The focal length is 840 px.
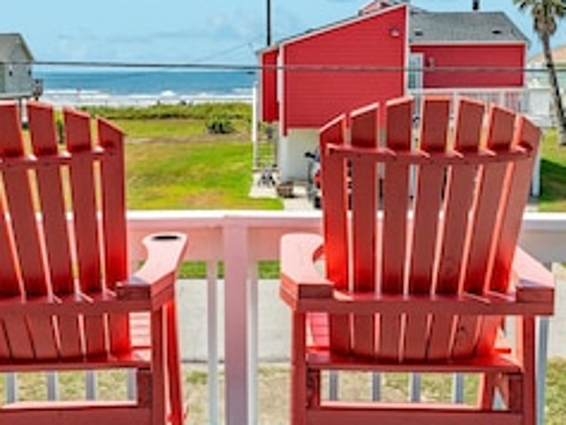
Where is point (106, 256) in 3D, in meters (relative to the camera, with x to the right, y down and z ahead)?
(-0.37, 0.09, 1.74)

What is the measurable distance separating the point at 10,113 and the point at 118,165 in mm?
241

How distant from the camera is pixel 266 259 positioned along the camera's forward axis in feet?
8.03

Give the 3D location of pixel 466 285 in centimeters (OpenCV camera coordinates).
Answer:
(37, 15, 170)

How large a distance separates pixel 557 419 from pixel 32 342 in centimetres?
524

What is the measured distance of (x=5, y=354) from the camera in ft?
5.82

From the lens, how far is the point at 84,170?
5.37 ft

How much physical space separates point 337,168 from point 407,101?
0.18 m

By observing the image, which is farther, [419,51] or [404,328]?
[419,51]

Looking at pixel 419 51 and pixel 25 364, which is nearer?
pixel 25 364

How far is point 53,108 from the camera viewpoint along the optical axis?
163 cm

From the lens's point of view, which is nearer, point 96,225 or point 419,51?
point 96,225

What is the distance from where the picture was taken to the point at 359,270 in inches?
67.1

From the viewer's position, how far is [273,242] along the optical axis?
249 cm

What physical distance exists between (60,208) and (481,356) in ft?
3.08

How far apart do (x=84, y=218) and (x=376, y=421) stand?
29.1 inches

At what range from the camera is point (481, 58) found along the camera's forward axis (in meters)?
19.1

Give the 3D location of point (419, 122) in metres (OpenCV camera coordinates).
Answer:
(0.25, -0.17, 1.59)

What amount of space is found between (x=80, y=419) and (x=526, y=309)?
0.95 metres

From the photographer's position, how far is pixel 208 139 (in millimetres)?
22155

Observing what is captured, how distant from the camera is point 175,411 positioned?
2.15 m
